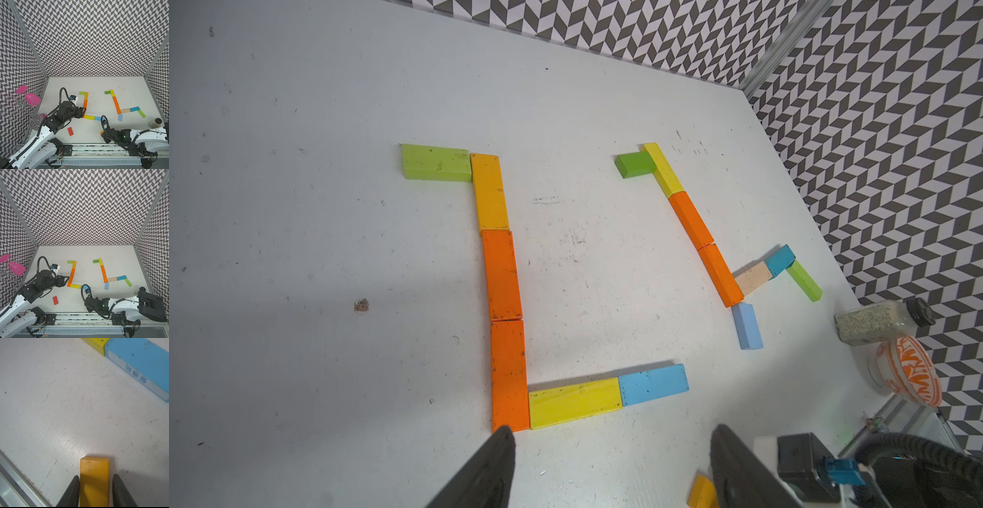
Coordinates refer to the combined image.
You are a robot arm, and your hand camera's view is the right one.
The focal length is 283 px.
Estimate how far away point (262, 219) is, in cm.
22.7
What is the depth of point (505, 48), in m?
0.426
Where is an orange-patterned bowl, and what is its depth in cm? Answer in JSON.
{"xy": [909, 368], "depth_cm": 44.4}
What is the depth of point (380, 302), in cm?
23.9
